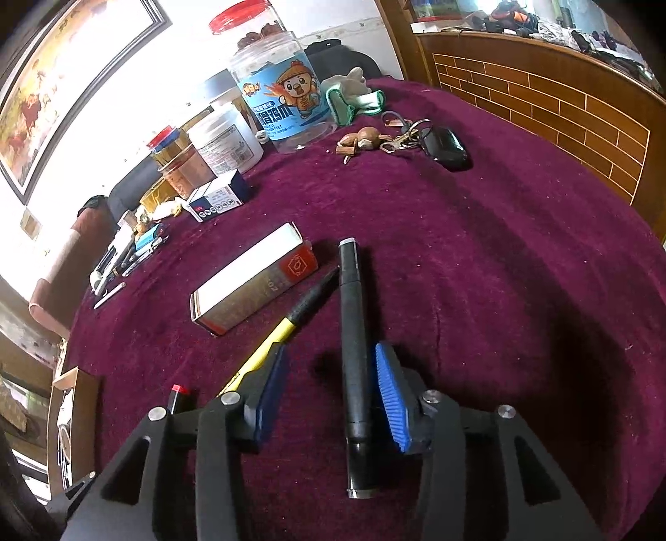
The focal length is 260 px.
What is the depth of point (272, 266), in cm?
15.9
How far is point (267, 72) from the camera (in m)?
0.22
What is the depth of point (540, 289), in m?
0.11
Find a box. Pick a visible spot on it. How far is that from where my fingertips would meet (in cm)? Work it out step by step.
Where the fingertips would meet: at (333, 351), depth ~ 12.9 cm
Box: at (281, 260), depth ~ 15.9 cm
Forward = object depth - fingertip depth = 15.9 - 12.9 = 3.0 cm
Right of the fingertips ~ -3.3 cm
Down from the fingertips ~ -4.9 cm
Total distance = sqrt(forward**2 + right**2 + down**2) = sqrt(3.0**2 + (-3.3)**2 + (-4.9)**2) = 6.6 cm
